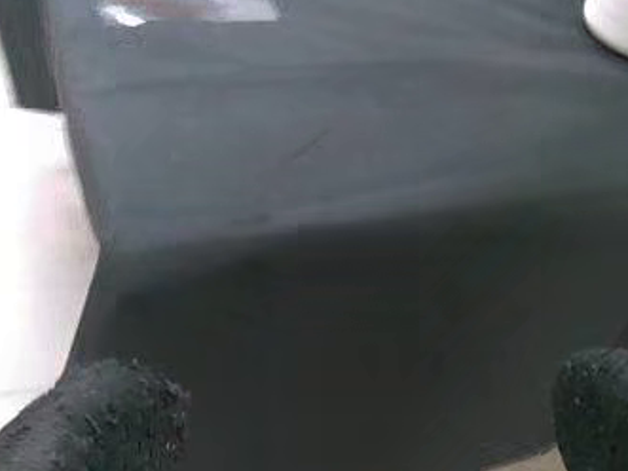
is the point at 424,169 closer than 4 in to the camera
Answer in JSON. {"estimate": false}
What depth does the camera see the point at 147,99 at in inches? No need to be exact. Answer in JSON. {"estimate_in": 10}
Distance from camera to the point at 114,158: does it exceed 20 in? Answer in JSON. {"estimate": false}
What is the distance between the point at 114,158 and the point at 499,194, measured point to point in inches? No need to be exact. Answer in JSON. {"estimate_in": 4}
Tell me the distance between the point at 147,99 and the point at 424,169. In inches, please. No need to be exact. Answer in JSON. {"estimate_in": 4}
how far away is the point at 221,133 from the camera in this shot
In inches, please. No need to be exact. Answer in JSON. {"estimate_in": 9}
